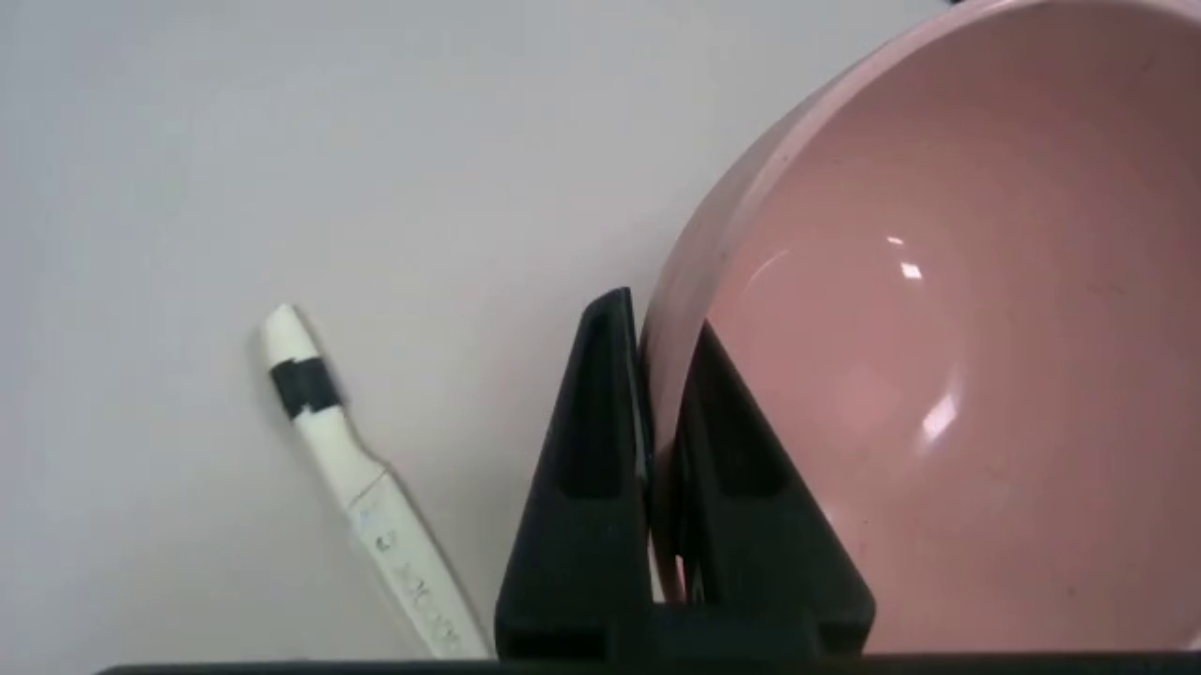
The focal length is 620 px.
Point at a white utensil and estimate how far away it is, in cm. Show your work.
Position in the image: (357, 497)
Edges: (340, 508), (394, 476)
Size in pixels = √((394 − 340)² + (508 − 476)²) = 63 px
True size ≈ 2.5 cm
Depth = focal length × true size / size in pixels = 620 × 2.5 / 63 = 24.6 cm
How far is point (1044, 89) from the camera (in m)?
0.121
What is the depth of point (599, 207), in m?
0.377
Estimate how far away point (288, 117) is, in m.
0.365
